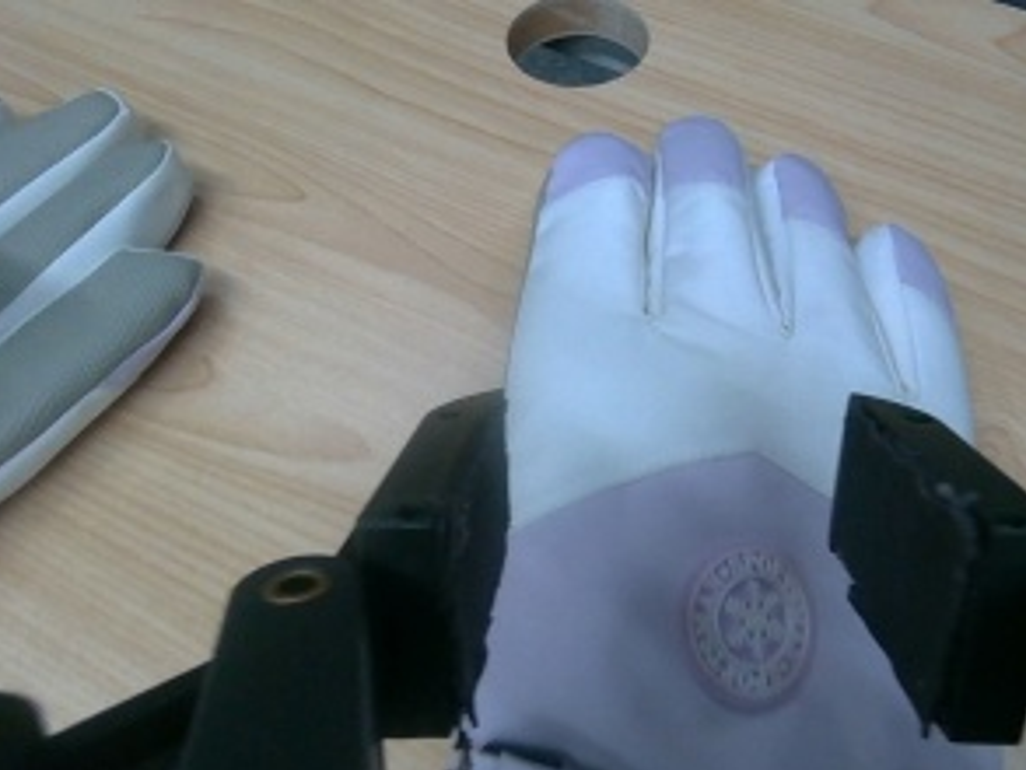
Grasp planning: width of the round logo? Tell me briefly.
Roughly 0.023m.
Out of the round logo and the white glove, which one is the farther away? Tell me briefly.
The white glove is the more distant one.
